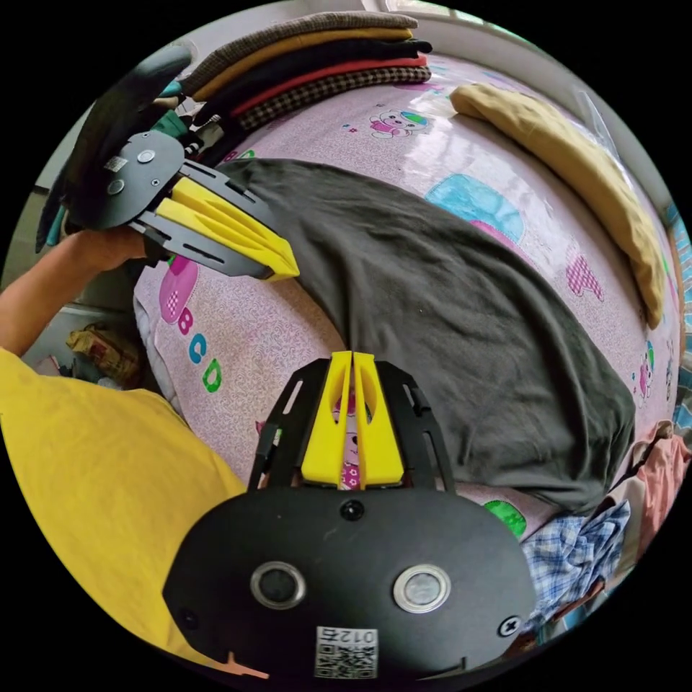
Query: Distance of pixel (187, 302) from the lens (centimetres)?
Result: The depth is 31.4 cm.
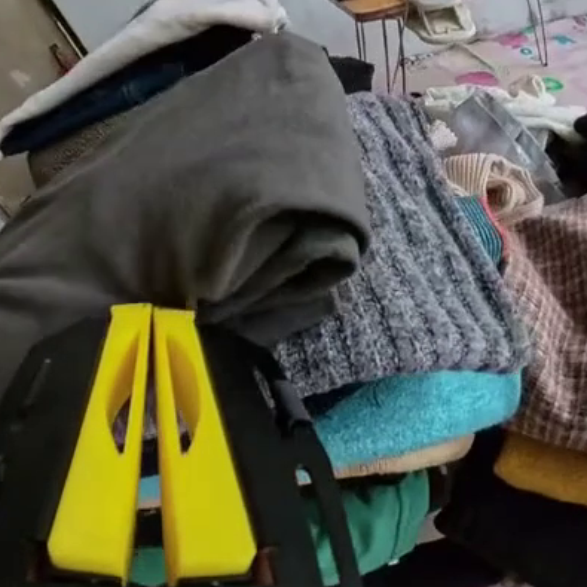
Query: Distance of pixel (283, 346) from the lens (centimetres)?
Result: The depth is 23.1 cm.
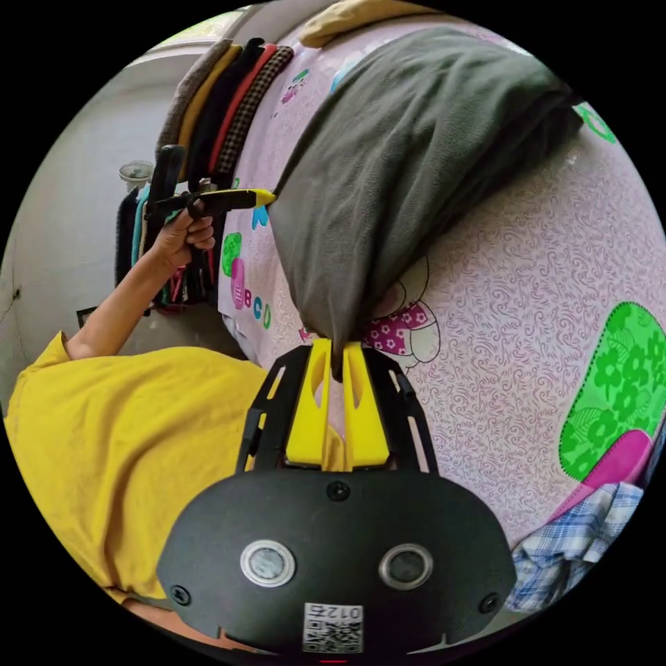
Query: Distance of pixel (291, 311) from the lens (centimetres)?
Result: The depth is 31.1 cm.
